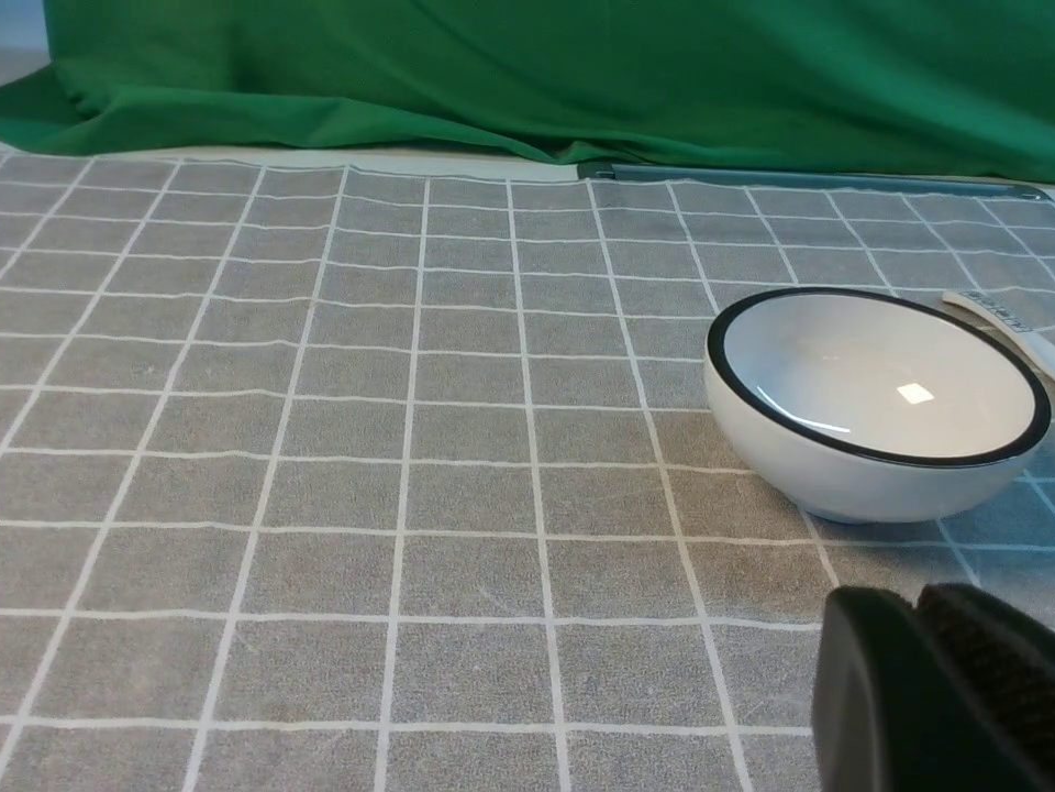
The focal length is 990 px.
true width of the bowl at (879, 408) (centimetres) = 11
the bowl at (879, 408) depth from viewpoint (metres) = 0.37
